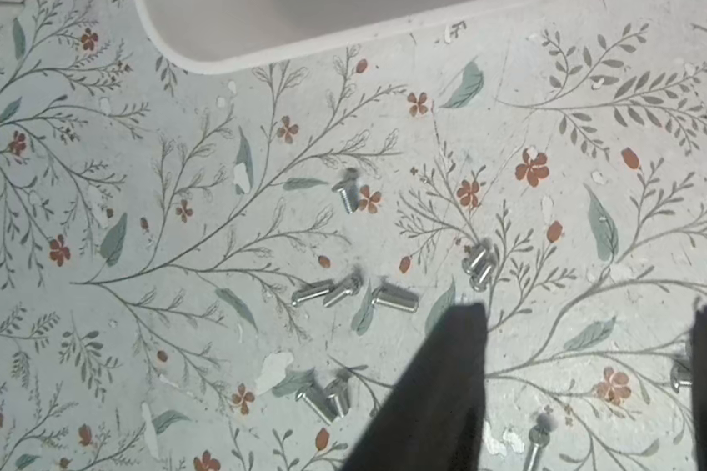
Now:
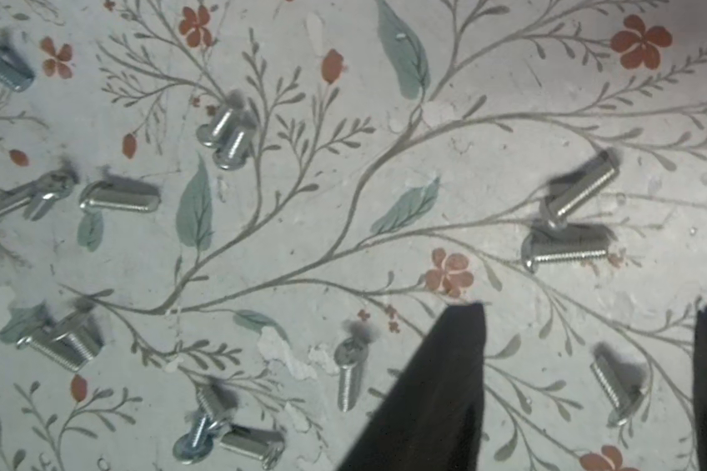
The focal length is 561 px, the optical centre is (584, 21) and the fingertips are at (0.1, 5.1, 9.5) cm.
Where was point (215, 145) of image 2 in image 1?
[471, 273]
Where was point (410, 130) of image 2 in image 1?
[600, 281]
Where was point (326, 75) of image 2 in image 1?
[549, 237]
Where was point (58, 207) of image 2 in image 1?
[346, 300]
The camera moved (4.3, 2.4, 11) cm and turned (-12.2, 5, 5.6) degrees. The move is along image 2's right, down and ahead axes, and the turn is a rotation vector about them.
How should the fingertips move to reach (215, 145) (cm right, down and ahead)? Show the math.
Match in image 1: (471, 273)
Lens distortion: small
With the camera's turn undone = (471, 273) rotated by (12.2, -5, -5.6) degrees = (447, 155)
Parallax in x = 447 − 215 = 232 px
Pixels from centre = 447 − 584 = -137 px
Depth = (focal length × move right − pixels from centre × move ahead) / parallax = (561 × 4.3 − (-137) × 11) / 232 = (2412.3 − (-1507)) / 232 = 3919.3 / 232 = 16.9 cm
Right of the camera ≈ -11.2 cm
Down from the camera ≈ 3.5 cm
Offset = (right, down, depth) − fingertips = (-11.2, 3.5, 16.9) − (0.1, 5.1, 9.5) = (-11.3, -1.6, 7.4) cm
Between the fingers? no
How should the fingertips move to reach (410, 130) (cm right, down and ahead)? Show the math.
Match in image 1: (600, 281)
Lens distortion: small
With the camera's turn undone = (600, 281) rotated by (12.2, -5, -5.6) degrees = (569, 147)
Parallax in x = 569 − 410 = 159 px
Pixels from centre = 569 − 584 = -15 px
Depth = (focal length × move right − pixels from centre × move ahead) / parallax = (561 × 4.3 − (-15) × 11) / 159 = (2412.3 − (-165)) / 159 = 2577.3 / 159 = 16.2 cm
Right of the camera ≈ -5.0 cm
Down from the camera ≈ 2.9 cm
Offset = (right, down, depth) − fingertips = (-5.0, 2.9, 16.2) − (0.1, 5.1, 9.5) = (-5.1, -2.2, 6.7) cm
Between the fingers? no
